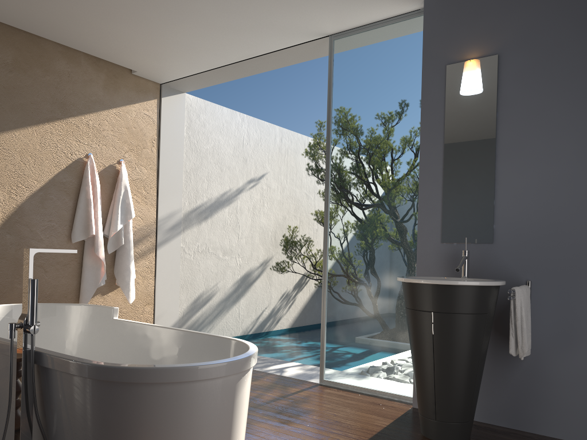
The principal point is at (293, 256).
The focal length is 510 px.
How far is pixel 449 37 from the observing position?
3.61 m

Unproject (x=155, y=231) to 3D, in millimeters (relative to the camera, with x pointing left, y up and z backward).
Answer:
(1562, 283, -5722)

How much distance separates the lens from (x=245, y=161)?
6.88 m

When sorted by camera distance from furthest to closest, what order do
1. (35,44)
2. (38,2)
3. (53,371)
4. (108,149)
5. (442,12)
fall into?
(108,149) > (35,44) > (38,2) > (442,12) > (53,371)

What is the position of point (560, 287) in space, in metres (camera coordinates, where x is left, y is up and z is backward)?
(-1.66, -0.19, -3.15)

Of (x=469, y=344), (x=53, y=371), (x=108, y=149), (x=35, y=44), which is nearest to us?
(x=53, y=371)

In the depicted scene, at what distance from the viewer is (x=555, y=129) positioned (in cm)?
319

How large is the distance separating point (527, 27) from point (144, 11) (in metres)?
2.84

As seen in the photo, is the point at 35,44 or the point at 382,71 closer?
the point at 382,71

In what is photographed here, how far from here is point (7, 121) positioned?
444 cm

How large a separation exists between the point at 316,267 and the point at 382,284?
3788 mm

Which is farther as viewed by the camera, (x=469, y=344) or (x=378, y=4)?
(x=378, y=4)

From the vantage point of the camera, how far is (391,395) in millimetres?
3948

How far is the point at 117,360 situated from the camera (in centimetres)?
328

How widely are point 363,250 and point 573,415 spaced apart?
6.08ft

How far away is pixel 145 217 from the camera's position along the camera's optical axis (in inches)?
221

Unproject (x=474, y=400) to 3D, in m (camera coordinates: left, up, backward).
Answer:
(-1.09, -0.86, -3.03)

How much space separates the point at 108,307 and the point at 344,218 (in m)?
1.99

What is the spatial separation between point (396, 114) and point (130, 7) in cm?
225

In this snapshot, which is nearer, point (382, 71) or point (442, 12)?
point (442, 12)

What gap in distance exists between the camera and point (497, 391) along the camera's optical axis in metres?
3.37

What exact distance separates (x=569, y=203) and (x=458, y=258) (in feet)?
2.52

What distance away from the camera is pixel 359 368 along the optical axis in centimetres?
414
